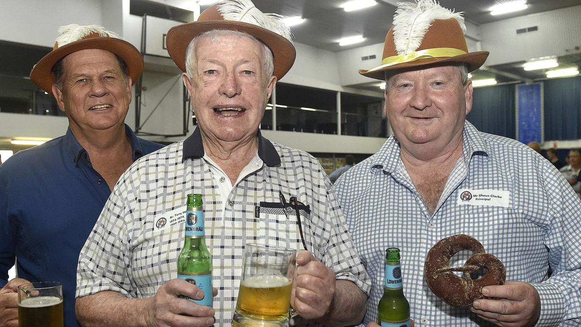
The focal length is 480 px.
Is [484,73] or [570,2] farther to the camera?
[484,73]

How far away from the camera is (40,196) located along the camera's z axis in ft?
7.50

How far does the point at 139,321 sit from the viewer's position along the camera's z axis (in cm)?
143

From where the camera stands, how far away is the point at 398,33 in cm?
221

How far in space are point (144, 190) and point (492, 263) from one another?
123 cm

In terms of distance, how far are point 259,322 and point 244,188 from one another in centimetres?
65

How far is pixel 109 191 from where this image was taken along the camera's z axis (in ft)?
7.72

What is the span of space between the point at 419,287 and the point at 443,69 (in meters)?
0.96

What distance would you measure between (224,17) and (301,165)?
65cm

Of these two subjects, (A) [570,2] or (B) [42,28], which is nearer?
(B) [42,28]

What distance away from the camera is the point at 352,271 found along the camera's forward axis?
1.81 meters

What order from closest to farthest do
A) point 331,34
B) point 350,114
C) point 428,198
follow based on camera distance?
point 428,198, point 331,34, point 350,114

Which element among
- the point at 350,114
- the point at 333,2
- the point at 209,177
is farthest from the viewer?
the point at 350,114

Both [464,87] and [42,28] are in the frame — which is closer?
[464,87]

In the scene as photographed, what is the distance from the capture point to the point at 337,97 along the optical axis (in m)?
18.1

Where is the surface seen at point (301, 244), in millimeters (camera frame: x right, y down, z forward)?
(39, 293, 1730)

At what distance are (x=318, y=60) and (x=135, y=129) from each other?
8.63 meters

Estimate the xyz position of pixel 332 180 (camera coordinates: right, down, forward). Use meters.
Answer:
(0.81, 0.34, 9.20)

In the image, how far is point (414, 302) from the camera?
201 centimetres

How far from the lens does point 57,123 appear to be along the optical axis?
31.6ft

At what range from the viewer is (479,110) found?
19500mm

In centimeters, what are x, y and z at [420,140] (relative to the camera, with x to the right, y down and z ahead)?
(57, -10, 211)

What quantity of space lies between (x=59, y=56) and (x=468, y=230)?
220 centimetres
